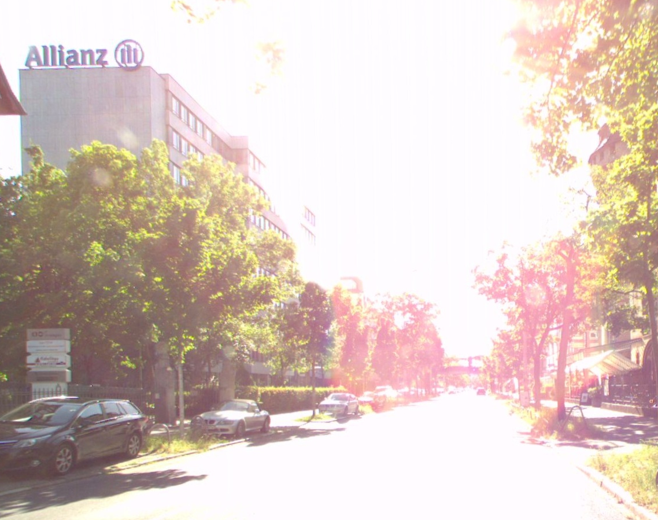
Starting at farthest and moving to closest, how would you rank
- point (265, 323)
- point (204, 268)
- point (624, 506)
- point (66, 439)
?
point (265, 323)
point (204, 268)
point (66, 439)
point (624, 506)

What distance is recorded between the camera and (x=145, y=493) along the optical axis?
9.23 metres

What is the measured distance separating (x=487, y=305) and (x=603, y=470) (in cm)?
2026

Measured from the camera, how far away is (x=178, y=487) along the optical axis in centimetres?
976

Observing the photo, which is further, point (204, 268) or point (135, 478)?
point (204, 268)

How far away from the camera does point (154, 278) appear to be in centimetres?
1841

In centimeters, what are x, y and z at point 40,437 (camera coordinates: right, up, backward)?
(-540, -353, -1225)

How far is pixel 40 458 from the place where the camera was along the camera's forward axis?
12018mm

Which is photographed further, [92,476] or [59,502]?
[92,476]

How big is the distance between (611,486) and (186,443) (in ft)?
43.9

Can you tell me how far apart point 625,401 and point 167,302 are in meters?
19.7

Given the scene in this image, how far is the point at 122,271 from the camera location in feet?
58.8

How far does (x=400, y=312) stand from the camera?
7481 centimetres

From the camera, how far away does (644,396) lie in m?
20.6

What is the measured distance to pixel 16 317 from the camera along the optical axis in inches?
1493

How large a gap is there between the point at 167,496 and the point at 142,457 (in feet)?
22.0

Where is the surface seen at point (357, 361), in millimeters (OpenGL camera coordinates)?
(2181, -7056, -40099)

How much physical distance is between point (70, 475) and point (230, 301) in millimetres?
7265

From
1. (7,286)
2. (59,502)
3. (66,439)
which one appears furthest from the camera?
(7,286)

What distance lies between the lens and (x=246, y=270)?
62.7 ft

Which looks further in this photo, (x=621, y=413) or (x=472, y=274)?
(x=472, y=274)

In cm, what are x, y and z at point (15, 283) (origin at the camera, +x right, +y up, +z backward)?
(-1616, -179, -3630)

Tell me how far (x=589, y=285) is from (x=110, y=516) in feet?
55.7
